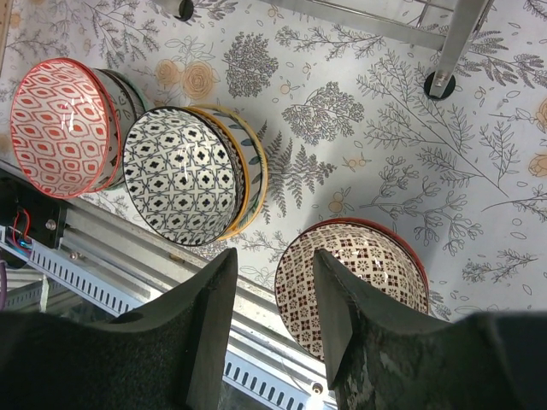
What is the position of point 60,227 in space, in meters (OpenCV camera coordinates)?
(-0.290, 0.025, 0.445)

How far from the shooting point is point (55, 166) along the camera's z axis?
1.067ft

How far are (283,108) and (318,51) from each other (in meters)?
0.060

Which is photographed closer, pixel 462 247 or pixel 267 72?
pixel 462 247

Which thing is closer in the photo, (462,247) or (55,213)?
(462,247)

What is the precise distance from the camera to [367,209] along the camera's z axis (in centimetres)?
30.9

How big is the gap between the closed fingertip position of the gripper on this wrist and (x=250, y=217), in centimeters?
14.2

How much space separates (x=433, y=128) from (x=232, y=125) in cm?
16.8

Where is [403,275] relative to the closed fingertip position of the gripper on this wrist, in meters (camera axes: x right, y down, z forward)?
(0.086, 0.026, 0.075)

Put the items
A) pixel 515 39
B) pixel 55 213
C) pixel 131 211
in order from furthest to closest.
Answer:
pixel 55 213 → pixel 131 211 → pixel 515 39

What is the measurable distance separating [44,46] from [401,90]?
437 mm

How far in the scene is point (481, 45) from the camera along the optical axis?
0.859 ft

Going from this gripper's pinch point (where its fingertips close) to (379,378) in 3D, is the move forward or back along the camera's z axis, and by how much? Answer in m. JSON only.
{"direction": "back", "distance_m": 0.091}

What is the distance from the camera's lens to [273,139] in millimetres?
331

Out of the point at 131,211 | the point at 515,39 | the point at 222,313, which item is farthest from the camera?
the point at 131,211

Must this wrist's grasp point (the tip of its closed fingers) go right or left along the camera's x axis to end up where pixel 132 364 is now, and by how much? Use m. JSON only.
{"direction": "left", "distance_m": 0.021}

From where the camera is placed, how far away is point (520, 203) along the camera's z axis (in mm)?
267

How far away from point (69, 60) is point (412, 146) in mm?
299

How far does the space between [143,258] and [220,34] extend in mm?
271

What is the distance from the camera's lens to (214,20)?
0.336 m

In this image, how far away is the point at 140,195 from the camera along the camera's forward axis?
0.298 meters

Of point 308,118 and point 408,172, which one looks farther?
point 308,118

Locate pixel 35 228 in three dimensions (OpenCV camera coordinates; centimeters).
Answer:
(-33.2, 2.7, 45.5)

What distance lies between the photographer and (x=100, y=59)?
392 mm

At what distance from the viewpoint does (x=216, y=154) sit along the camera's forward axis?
30.3 cm

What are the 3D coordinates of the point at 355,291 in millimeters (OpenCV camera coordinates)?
(21, 23, 91)

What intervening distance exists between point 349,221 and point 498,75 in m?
0.168
